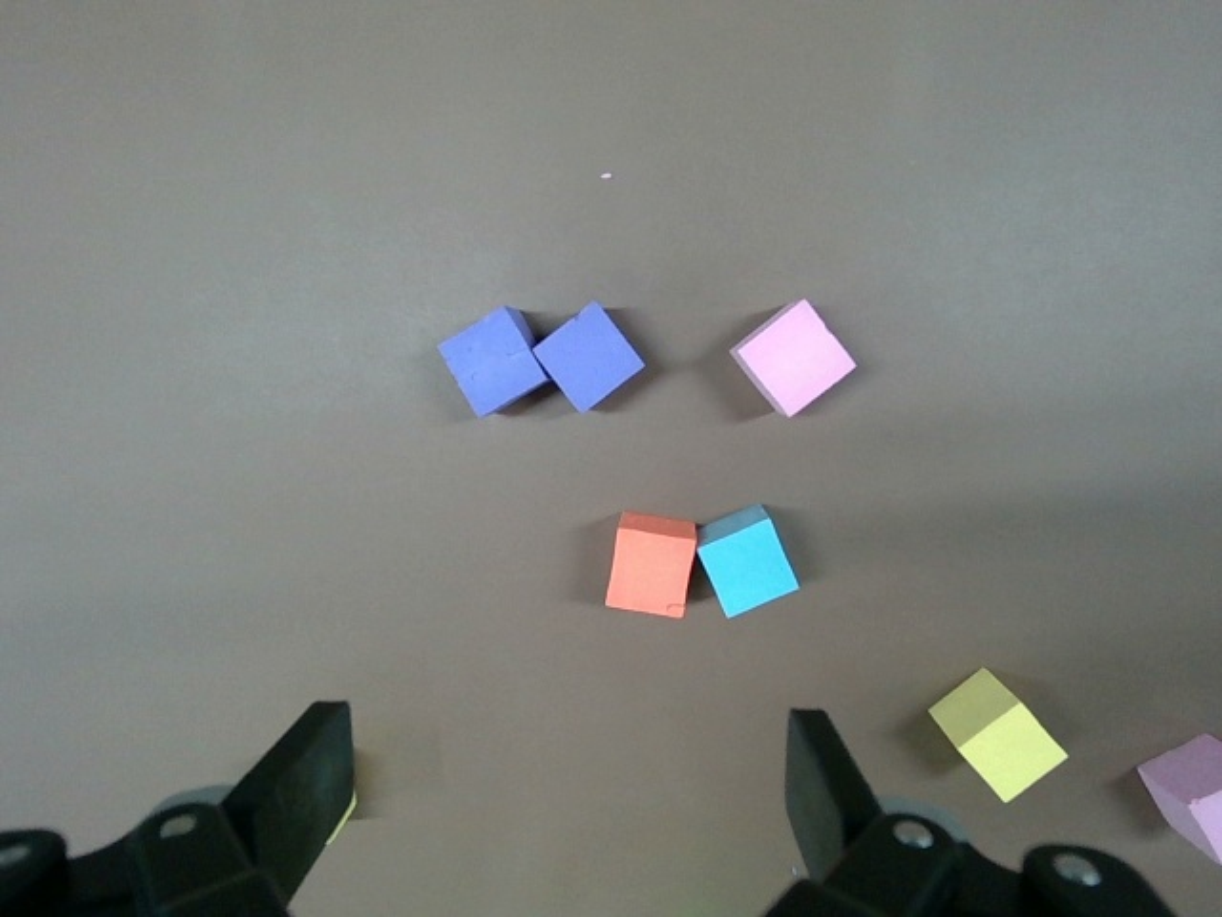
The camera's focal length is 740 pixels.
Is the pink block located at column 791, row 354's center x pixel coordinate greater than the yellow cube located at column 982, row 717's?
no
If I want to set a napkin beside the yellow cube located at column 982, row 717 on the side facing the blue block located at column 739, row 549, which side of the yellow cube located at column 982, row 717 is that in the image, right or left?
left
